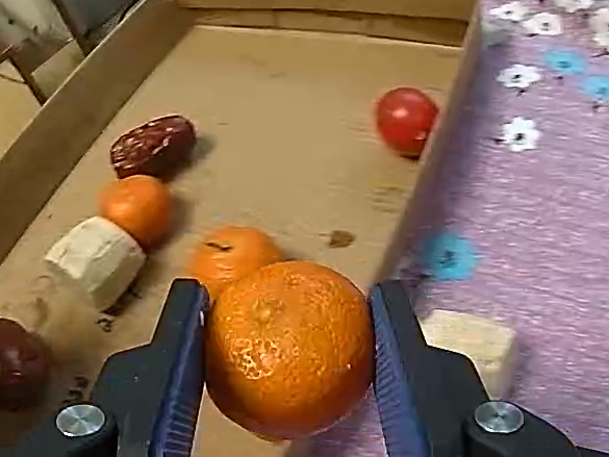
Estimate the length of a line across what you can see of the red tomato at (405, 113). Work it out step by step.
Actual size ≈ 2.8 cm
Edges: (389, 146), (417, 90)
Apparent size = √((417 - 389)² + (146 - 90)²) = 63 px
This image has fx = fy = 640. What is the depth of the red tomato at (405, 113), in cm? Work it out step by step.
Depth = focal length · actual size / apparent size = 640 · 2.8 / 63 = 28.4 cm
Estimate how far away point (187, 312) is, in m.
0.107
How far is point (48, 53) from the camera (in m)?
2.043
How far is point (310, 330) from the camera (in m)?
0.106
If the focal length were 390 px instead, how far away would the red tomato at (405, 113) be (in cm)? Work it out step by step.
Depth = focal length · actual size / apparent size = 390 · 2.8 / 63 = 17.3 cm
